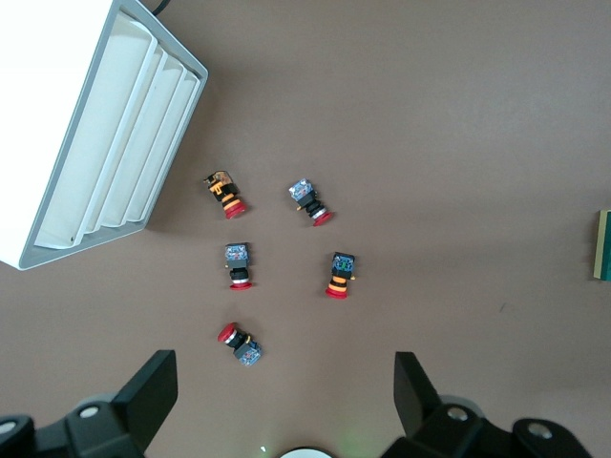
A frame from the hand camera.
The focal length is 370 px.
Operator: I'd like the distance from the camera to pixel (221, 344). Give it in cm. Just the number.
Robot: 67.3
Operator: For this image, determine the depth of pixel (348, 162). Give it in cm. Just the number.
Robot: 62.1
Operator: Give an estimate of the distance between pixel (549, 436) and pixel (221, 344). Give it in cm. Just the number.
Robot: 64.0
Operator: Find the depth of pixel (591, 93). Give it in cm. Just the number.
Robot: 60.6
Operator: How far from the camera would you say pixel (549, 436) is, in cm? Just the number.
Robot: 9.3
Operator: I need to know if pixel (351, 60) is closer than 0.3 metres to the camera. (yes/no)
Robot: no
